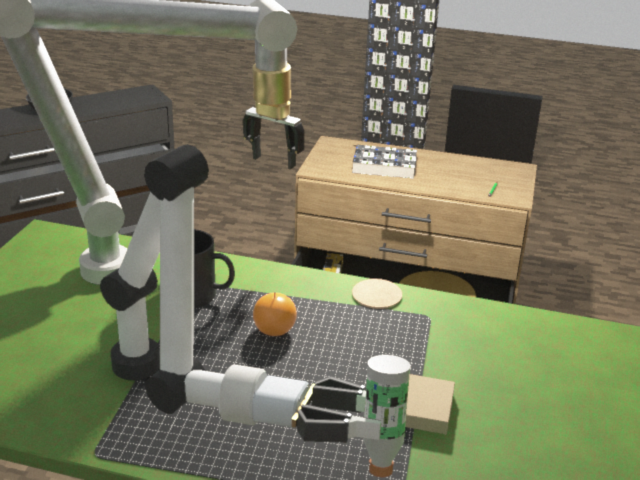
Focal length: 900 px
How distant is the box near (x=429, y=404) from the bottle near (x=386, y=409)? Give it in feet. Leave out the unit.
0.7

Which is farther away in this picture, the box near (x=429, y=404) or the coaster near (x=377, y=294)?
coaster

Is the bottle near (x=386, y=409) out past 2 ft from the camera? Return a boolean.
true

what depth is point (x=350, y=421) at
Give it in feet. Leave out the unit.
3.5

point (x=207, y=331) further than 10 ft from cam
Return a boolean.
false

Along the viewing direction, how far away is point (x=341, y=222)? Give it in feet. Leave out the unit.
8.2

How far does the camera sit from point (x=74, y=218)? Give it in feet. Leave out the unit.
8.8

